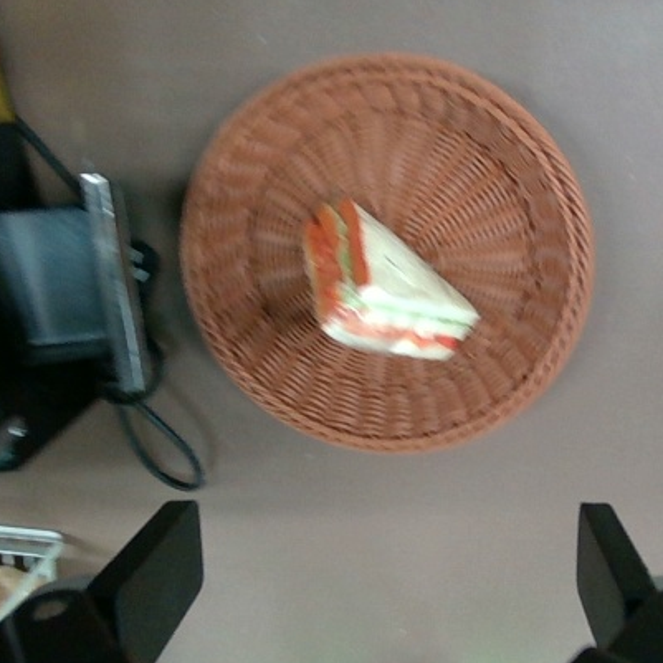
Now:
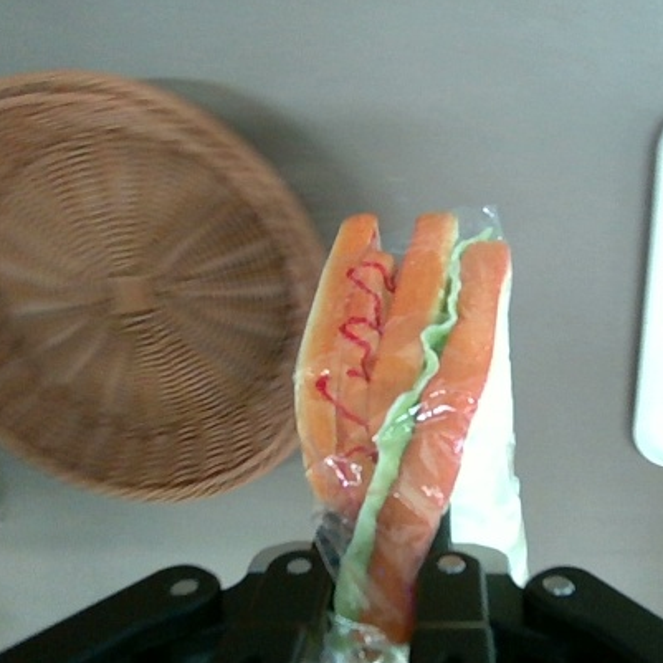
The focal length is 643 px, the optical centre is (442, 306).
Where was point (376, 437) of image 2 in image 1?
out of view
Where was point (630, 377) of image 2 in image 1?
out of view
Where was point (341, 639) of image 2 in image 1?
moved
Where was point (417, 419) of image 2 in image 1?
out of view
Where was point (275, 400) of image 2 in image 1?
[509, 355]
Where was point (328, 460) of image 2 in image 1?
moved
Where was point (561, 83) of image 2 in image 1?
out of view
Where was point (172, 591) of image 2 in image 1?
on the gripper
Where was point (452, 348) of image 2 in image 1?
out of view
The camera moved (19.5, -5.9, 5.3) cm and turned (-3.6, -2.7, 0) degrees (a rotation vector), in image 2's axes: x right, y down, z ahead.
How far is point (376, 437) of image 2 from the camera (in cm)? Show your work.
Same point in image 1: out of view, so can't triangulate
Estimated depth ≈ 12.4 cm
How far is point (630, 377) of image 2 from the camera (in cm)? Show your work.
Same point in image 1: out of view, so can't triangulate
Estimated depth ≈ 46.2 cm
